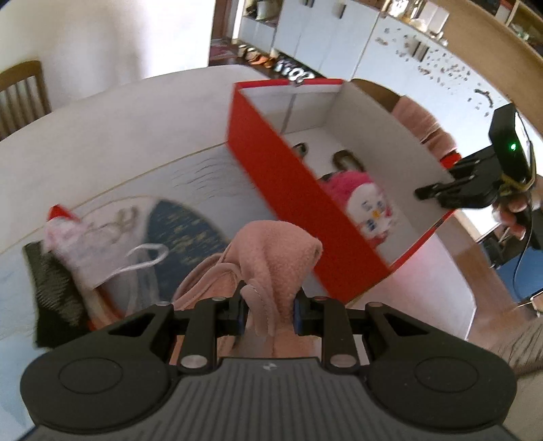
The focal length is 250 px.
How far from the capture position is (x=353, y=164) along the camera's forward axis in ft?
1.327

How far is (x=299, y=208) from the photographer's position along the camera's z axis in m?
0.261

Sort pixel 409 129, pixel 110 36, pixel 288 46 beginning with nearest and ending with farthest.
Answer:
pixel 409 129, pixel 110 36, pixel 288 46

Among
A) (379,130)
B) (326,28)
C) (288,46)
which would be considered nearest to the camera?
(379,130)

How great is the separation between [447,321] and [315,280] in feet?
0.750

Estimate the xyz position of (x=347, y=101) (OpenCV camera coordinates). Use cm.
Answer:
(13.7, -21.5, 39.2)

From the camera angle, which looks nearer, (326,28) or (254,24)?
(326,28)

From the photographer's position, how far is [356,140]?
0.408 m

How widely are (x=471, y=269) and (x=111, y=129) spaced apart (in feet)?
6.845

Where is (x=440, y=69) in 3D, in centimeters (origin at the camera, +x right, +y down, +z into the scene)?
(117.2, -106.7, 119.5)

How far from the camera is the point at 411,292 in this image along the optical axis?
30.4cm

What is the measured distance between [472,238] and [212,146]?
2.114 meters

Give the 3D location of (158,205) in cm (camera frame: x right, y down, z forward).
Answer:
(-13.9, -2.4, 29.6)

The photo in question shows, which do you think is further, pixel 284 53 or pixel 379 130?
pixel 284 53

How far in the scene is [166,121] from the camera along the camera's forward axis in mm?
385

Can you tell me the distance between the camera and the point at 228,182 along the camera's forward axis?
338 millimetres

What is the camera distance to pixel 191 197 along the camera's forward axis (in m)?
0.312

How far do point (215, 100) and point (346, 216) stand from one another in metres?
0.376

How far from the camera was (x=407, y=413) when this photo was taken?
36 mm

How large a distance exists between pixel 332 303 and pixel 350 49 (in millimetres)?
2232

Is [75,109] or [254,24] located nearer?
[75,109]

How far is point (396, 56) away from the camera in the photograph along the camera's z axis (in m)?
1.392

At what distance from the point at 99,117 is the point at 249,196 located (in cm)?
33.5
